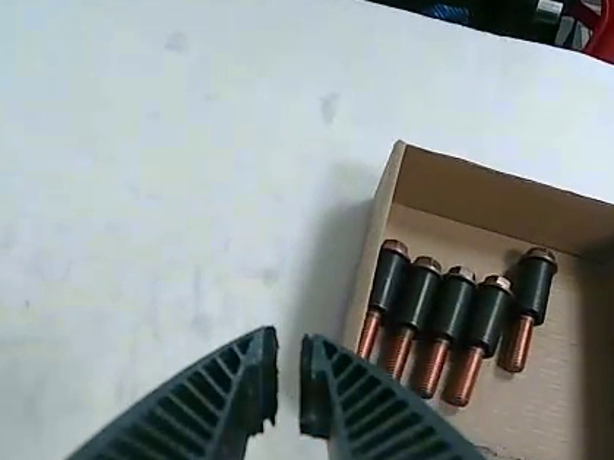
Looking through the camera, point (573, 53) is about 50 centimetres away.
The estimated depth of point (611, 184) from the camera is 43 centimetres.
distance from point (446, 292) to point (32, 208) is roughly 22 centimetres
